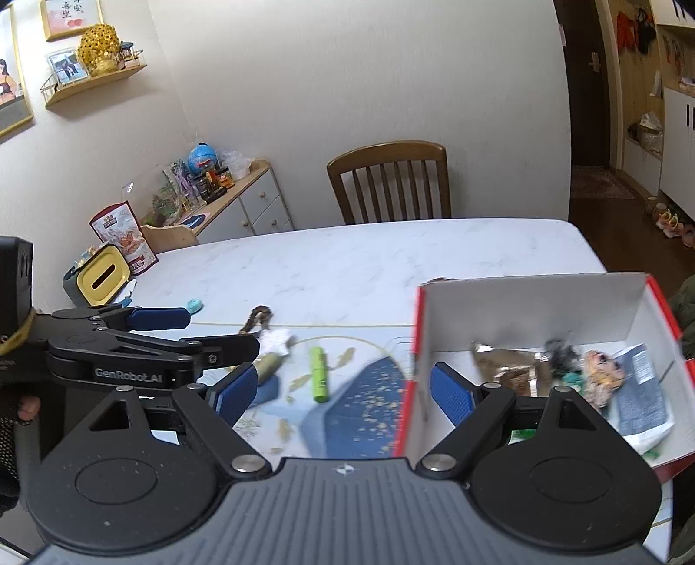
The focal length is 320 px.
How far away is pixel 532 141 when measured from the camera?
1016 millimetres

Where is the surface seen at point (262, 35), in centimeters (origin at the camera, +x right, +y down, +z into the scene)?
(-32.3, -100.8, 96.4)

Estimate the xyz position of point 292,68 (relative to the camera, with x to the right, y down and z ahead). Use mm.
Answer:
(-199, -865, 1046)

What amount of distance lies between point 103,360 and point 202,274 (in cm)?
66.8

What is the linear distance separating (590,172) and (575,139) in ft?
1.04

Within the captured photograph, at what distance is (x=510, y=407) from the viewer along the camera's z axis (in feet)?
0.25

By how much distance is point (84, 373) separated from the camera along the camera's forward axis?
0.368 feet

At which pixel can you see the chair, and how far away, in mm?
(391, 183), 1214 mm

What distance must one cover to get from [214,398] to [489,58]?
4.226 feet

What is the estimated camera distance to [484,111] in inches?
39.42

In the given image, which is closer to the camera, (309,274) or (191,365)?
(191,365)

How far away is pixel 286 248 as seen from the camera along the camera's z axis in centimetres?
71.2

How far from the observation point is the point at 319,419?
14.24 inches

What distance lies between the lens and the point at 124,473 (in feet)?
0.14

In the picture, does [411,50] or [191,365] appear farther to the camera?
[411,50]

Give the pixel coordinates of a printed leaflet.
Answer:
[643,391]

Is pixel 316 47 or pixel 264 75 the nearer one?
pixel 316 47

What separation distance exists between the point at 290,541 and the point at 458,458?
0.04m

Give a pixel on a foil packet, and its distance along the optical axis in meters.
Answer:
(506, 363), 0.301 meters

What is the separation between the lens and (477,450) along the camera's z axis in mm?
60
